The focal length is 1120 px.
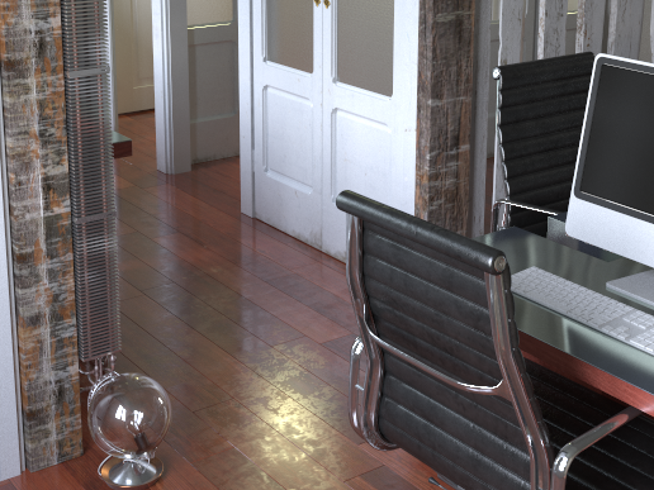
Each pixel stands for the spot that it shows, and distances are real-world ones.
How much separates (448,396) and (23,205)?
4.18ft

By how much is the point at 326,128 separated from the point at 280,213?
0.56 meters

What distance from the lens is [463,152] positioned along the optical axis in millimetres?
3641

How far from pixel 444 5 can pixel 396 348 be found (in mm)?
1592

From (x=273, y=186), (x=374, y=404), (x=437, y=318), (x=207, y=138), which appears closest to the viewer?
(x=437, y=318)

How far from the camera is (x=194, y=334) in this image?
13.0 feet

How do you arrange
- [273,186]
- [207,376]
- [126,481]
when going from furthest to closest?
1. [273,186]
2. [207,376]
3. [126,481]

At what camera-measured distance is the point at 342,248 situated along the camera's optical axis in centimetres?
455

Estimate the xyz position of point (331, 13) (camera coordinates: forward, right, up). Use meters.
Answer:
(4.28, 0.02, 0.90)

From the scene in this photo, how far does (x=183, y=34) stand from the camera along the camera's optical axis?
17.9 feet

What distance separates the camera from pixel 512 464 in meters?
2.12

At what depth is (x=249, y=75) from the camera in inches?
191

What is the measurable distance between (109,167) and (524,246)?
1110 millimetres

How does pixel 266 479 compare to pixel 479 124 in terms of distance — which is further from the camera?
pixel 479 124

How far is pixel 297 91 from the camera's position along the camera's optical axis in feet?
15.0

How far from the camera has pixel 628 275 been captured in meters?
2.52

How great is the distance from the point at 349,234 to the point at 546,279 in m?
0.53

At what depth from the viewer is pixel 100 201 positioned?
2.99m

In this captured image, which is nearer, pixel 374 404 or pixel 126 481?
pixel 374 404

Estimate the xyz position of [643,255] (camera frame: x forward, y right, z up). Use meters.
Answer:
(2.39, 0.67, -0.02)

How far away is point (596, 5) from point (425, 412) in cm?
212

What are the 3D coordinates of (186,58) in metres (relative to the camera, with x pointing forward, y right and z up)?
(5.52, -0.70, 0.92)
